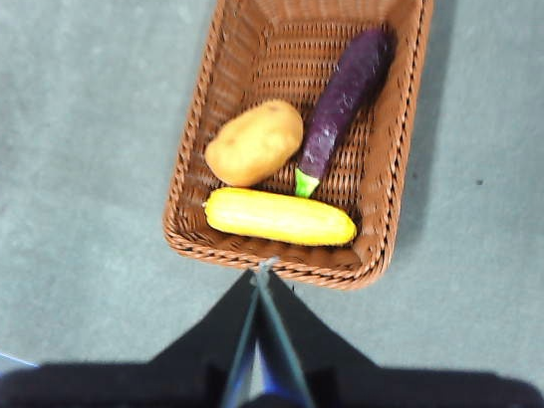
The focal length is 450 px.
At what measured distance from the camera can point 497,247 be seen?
38.1cm

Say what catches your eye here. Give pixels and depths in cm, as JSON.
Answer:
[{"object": "corn", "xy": [279, 215], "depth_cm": 38.0}, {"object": "basket", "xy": [392, 123], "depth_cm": 37.4}, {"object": "potato", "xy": [254, 142], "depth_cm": 38.0}, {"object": "eggplant", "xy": [346, 103], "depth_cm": 39.5}]

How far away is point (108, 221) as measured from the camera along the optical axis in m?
0.476

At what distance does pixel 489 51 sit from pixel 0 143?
0.543m

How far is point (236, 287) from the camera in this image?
11.5cm

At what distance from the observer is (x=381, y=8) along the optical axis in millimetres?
424

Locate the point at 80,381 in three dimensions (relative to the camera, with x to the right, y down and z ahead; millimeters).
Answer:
(-23, 22, 55)

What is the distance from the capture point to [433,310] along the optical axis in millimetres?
383

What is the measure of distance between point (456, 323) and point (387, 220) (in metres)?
0.112

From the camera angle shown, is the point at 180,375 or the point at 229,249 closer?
the point at 180,375

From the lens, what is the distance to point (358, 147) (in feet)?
1.377

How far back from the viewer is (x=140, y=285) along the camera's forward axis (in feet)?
1.483

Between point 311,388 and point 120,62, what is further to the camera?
point 120,62

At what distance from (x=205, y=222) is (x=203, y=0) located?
265 millimetres

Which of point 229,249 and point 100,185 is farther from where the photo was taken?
point 100,185

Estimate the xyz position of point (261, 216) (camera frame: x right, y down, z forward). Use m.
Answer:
(-0.009, 0.011, 0.383)

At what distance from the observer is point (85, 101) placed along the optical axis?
517 millimetres

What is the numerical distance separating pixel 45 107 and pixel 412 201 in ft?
1.406
